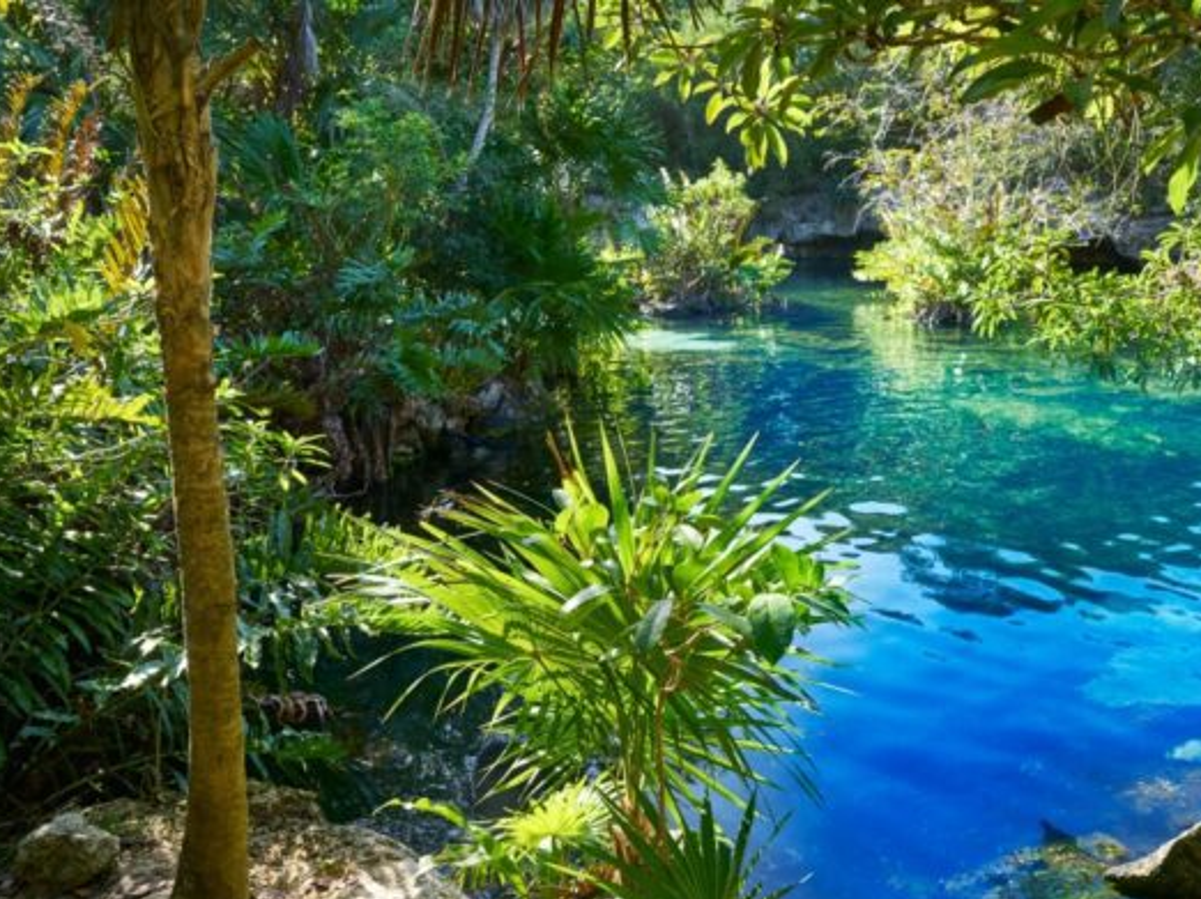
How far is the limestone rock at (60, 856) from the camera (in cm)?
287.1
